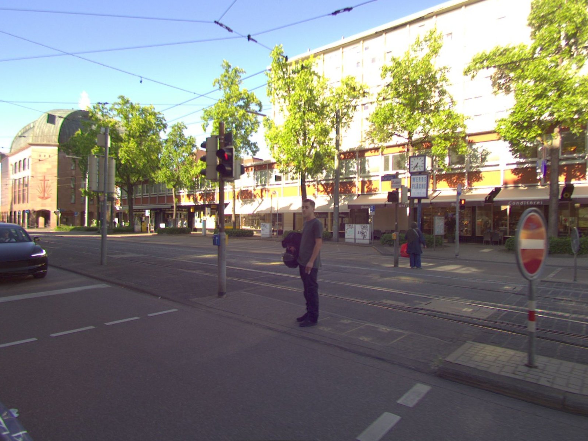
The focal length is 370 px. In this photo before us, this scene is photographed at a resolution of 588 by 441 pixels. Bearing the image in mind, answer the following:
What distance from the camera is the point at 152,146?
5524 cm

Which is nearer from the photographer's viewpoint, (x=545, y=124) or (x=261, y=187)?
(x=545, y=124)

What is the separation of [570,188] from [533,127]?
7522 millimetres

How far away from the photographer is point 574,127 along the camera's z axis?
75.3ft

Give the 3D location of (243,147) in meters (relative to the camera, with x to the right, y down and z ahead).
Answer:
(-5.46, -7.65, 39.15)

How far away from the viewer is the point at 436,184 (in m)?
28.2

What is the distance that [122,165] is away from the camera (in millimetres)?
47325

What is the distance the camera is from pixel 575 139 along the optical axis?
26326 mm

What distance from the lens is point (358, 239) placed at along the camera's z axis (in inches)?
1097

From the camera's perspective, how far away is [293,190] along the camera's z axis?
1474 inches

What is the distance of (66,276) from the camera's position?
9410 mm

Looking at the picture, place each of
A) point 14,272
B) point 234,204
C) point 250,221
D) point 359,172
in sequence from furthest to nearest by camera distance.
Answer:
point 250,221 → point 234,204 → point 359,172 → point 14,272

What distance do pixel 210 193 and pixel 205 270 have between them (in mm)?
37131

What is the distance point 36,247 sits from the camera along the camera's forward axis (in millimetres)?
8923

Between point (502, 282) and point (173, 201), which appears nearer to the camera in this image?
point (502, 282)

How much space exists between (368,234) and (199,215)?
3122 cm

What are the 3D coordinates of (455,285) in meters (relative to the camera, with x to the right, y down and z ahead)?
(3.82, 1.50, 8.86)

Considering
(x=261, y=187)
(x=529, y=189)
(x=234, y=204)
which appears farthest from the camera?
(x=261, y=187)

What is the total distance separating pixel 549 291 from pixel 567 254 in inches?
514

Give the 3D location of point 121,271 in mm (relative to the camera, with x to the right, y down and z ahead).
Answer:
(-4766, 1361, 9972)

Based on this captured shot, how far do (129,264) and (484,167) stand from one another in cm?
2977

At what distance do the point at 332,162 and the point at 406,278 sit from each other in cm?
2118

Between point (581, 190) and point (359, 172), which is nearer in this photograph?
point (581, 190)
